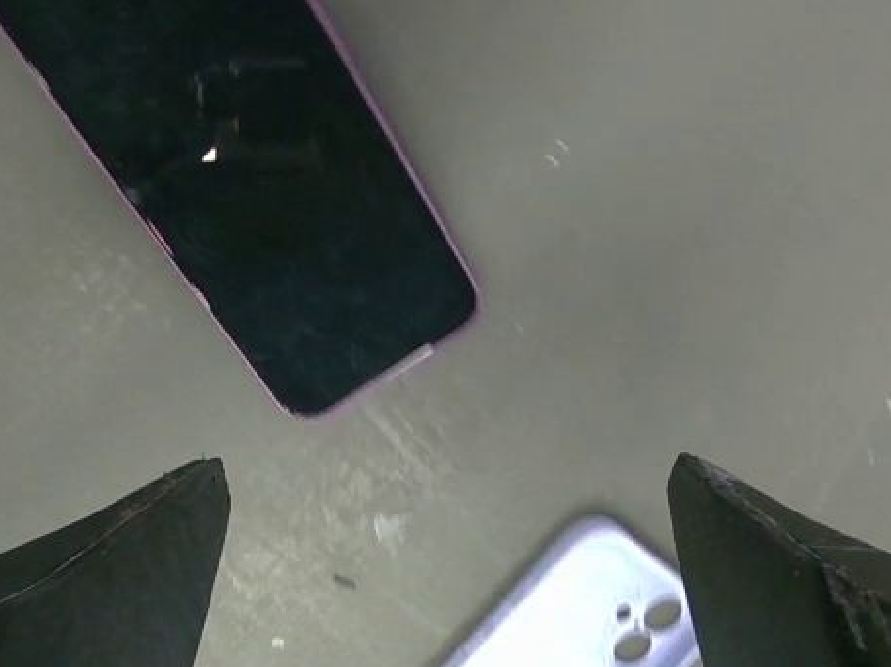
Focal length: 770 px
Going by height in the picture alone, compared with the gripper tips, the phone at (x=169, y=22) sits higher.
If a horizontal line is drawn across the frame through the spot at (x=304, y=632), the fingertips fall above it.
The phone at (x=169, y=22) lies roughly 13.7 cm from the fingertips.
